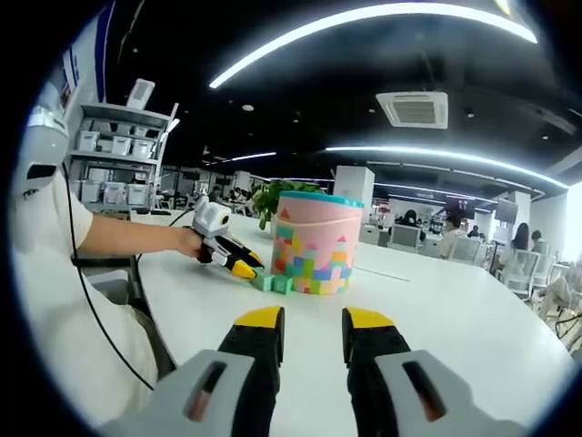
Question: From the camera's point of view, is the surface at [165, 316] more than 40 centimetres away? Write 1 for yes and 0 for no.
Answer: 0

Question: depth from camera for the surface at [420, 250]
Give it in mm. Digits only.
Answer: 2521

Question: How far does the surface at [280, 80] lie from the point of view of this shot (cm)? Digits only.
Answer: 223.8

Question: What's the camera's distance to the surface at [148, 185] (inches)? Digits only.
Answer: 69.9

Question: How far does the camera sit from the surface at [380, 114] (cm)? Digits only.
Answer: 264.3

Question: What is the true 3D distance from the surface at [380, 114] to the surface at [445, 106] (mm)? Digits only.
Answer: 1214

